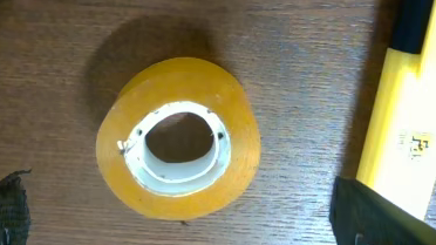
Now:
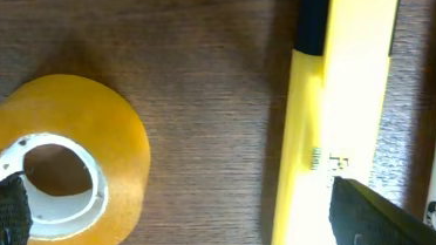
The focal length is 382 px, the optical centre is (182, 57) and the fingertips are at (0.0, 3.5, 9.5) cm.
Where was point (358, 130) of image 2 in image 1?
out of view
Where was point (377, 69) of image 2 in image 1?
out of view
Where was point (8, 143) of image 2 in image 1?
[154, 109]
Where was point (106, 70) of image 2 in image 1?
[227, 56]
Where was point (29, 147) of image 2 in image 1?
[166, 114]
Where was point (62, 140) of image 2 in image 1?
[199, 108]
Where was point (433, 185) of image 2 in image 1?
out of view
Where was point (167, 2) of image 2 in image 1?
[287, 4]
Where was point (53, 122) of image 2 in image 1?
[196, 93]
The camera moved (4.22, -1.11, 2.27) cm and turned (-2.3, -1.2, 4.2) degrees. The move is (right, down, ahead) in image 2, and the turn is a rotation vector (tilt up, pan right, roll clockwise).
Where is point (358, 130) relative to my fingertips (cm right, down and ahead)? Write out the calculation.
In image 1: out of view, so can't triangulate
Depth ≈ 10.3 cm
Right of the camera = (x - centre x) · depth / focal length = (358 - 182) · 10.3 / 382 = 4.7 cm
Down from the camera = (y - centre y) · depth / focal length = (130 - 57) · 10.3 / 382 = 2.0 cm
Offset = (right, down, depth) - fingertips = (4.7, 2.0, 10.3) - (0.0, 3.5, 9.5) = (4.7, -1.5, 0.8) cm
Between the fingers? maybe
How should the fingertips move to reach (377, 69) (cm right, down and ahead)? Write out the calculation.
In image 1: out of view, so can't triangulate
Depth ≈ 9.7 cm
Right of the camera = (x - centre x) · depth / focal length = (377 - 182) · 9.7 / 382 = 5.0 cm
Down from the camera = (y - centre y) · depth / focal length = (69 - 57) · 9.7 / 382 = 0.3 cm
Offset = (right, down, depth) - fingertips = (5.0, 0.3, 9.7) - (0.0, 3.5, 9.5) = (5.0, -3.2, 0.2) cm
Between the fingers? no
